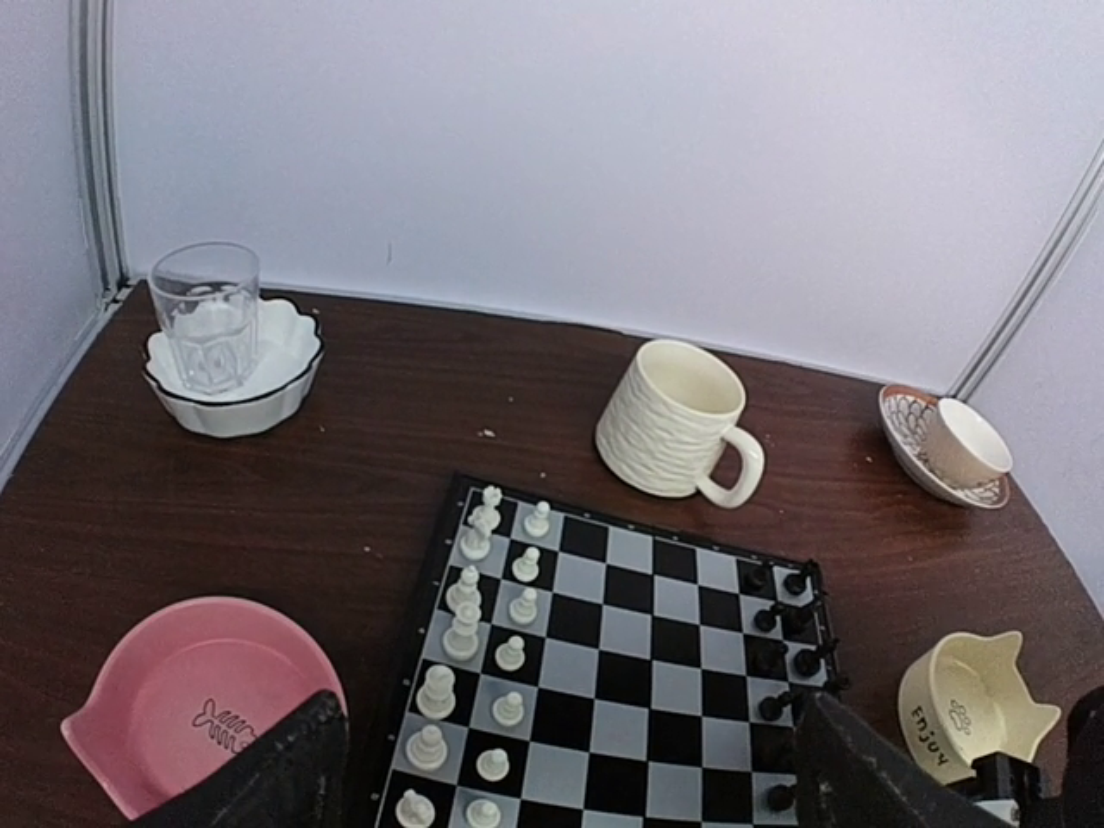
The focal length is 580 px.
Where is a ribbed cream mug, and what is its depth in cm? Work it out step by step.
Pixel: (668, 421)
Edges: (616, 392), (762, 465)
Size in the image = sqrt((762 - 616)**2 + (465 - 392)**2) = 163 px
Real size ~ 12.1 cm
Distance = focal length * real size / size in the image = 580 * 12.1 / 163 = 43.1 cm
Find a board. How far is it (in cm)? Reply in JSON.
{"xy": [642, 682], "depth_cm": 30.6}
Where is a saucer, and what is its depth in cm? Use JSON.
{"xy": [906, 409], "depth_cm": 64.9}
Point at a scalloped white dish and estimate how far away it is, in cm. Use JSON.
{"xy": [297, 335], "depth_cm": 42.1}
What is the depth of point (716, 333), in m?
0.677
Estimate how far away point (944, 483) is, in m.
0.521
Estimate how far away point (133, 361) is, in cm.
38.9
